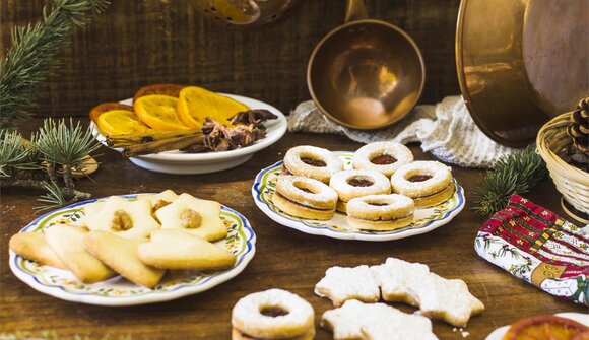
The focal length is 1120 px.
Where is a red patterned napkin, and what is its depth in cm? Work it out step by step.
Location: (537, 249)
Endpoints: (489, 219), (588, 280)
Span in pixels = √((588 − 489)² + (280 − 219)²) = 116 px
Physical span ≈ 9.6 cm
Distance = focal length × physical span ÷ span in pixels = 1120 × 9.6 ÷ 116 = 92.7 cm
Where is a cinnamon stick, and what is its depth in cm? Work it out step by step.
Location: (146, 137)
Endpoints: (107, 142), (199, 131)
Span in pixels = √((199 − 107)² + (142 − 131)²) = 93 px
Physical span ≈ 8.6 cm
Distance = focal length × physical span ÷ span in pixels = 1120 × 8.6 ÷ 93 = 103.6 cm
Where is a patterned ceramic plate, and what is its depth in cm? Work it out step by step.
Location: (123, 286)
Endpoints: (13, 272), (253, 256)
Span in pixels = √((253 − 13)² + (272 − 256)²) = 241 px
Physical span ≈ 18.1 cm
Distance = focal length × physical span ÷ span in pixels = 1120 × 18.1 ÷ 241 = 84.1 cm
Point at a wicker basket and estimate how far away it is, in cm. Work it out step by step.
Location: (559, 166)
Endpoints: (548, 122), (586, 222)
Span in pixels = √((586 − 548)² + (222 − 122)²) = 107 px
Physical span ≈ 9.3 cm
Distance = focal length × physical span ÷ span in pixels = 1120 × 9.3 ÷ 107 = 97.3 cm
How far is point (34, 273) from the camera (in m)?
0.85
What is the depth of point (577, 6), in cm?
105.8
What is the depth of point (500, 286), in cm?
88.8
